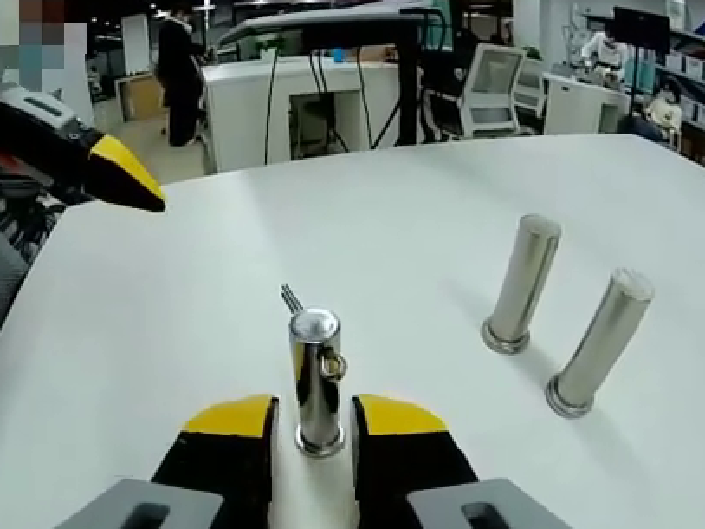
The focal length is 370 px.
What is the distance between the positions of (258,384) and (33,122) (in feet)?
0.553

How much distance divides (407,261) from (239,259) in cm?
10.9

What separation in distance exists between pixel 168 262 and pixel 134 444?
13.8cm

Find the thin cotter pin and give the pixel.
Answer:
(288, 299)

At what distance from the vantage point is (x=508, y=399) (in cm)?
14.4

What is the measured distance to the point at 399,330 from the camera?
0.598ft

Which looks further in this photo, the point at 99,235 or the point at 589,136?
the point at 589,136

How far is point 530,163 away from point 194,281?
40.6cm

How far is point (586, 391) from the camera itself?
0.126 m

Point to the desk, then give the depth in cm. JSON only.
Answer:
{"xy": [411, 221], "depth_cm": 28.0}

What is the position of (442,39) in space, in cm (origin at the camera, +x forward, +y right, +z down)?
(138.7, 44.1, -98.3)

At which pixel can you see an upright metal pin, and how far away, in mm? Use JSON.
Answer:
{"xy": [317, 368], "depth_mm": 94}

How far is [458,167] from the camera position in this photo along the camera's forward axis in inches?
15.29

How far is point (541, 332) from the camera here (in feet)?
0.586

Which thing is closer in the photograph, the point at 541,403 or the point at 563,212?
the point at 541,403

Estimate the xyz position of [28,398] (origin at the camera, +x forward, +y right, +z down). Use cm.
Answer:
(11.9, -15.4, 7.2)

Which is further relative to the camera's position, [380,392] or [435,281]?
[435,281]

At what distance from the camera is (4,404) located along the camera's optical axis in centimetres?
11.0

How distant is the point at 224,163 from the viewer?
178.3 centimetres

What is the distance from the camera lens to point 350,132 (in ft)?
6.180
